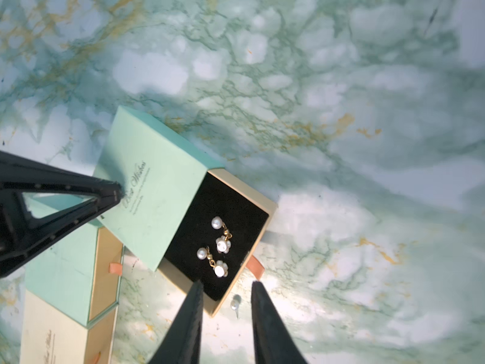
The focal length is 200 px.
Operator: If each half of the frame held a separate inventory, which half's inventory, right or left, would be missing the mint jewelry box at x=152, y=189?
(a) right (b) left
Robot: a
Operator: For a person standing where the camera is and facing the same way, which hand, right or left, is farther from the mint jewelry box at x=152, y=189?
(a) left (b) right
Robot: b
